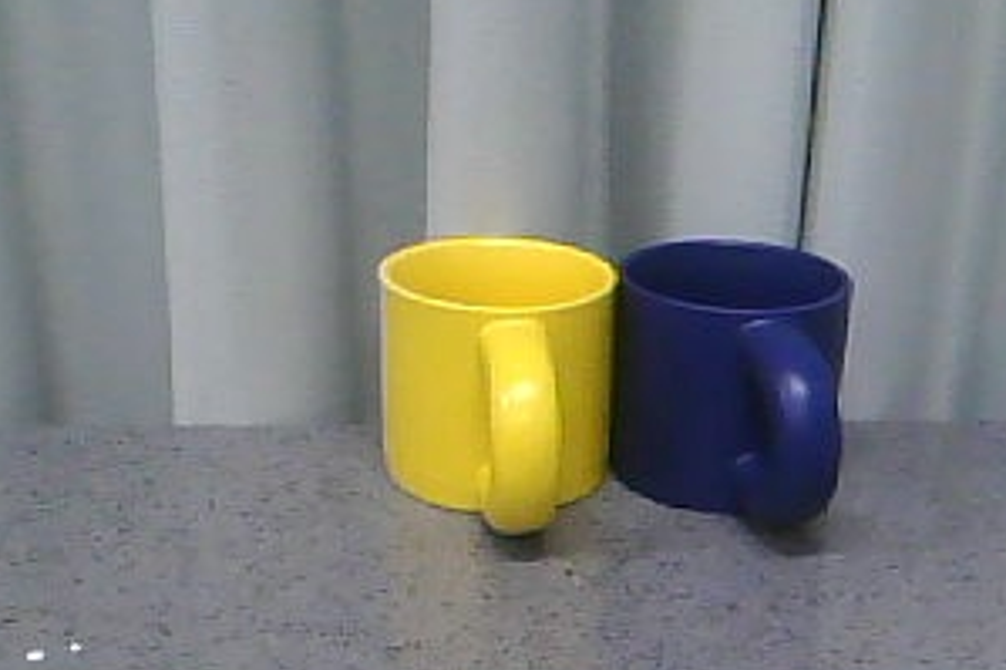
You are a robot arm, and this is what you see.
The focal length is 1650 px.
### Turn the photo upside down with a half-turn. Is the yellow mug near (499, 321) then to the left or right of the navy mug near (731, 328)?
right

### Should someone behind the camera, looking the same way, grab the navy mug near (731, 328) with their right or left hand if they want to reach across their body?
left

